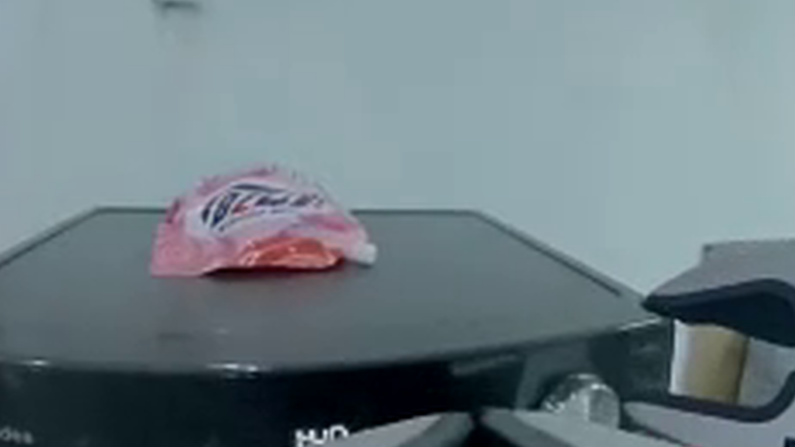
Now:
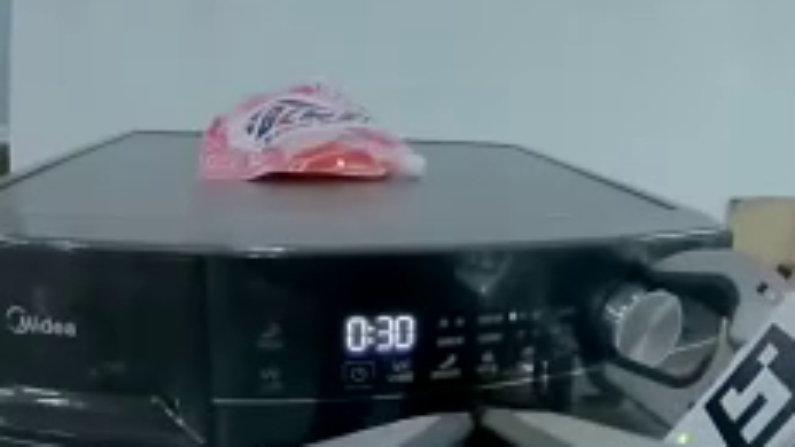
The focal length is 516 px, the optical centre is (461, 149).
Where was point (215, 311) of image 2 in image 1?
[161, 424]
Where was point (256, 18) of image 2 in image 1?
[224, 84]
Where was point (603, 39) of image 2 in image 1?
[570, 92]
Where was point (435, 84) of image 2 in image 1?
[403, 144]
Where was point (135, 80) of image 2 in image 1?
[106, 147]
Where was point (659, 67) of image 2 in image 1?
[626, 116]
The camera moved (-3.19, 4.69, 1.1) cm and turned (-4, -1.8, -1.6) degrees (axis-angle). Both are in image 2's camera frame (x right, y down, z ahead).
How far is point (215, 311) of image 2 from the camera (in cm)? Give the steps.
Match in image 1: (161, 424)
Lens distortion: too large to triangulate
Depth ≈ 25.9 cm
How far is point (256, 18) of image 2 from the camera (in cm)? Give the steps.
Match in image 1: (224, 84)
Lens distortion: too large to triangulate
Depth ≈ 93.6 cm
